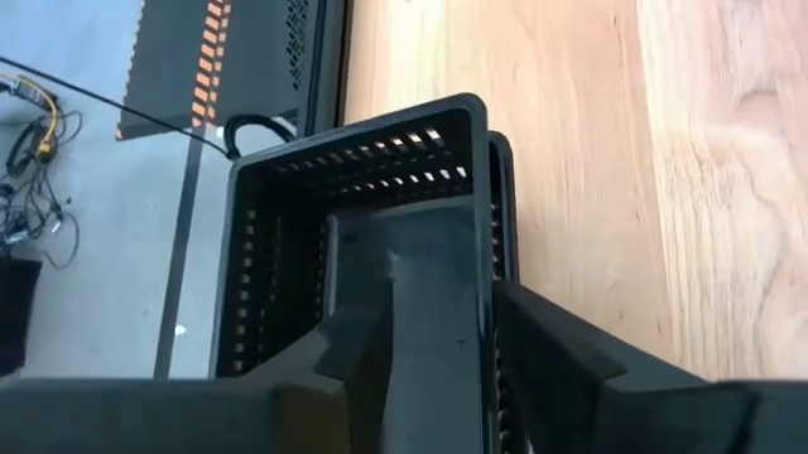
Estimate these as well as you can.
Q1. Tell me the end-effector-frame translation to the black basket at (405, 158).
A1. It needs 1.1 centimeters to the left, 2.7 centimeters up and 6.6 centimeters forward.

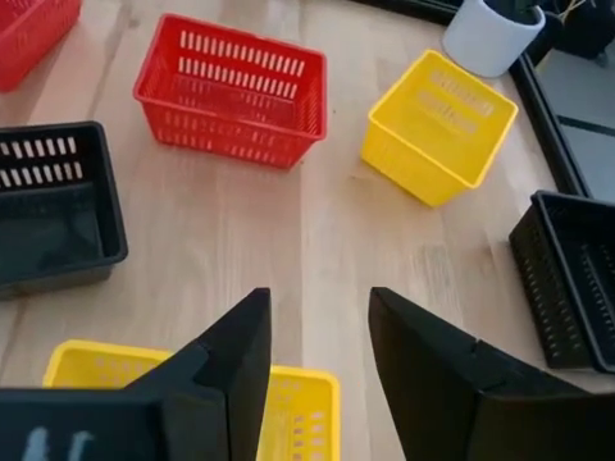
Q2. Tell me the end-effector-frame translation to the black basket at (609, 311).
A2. It needs 28.5 centimeters to the right, 13.9 centimeters down and 22.7 centimeters forward.

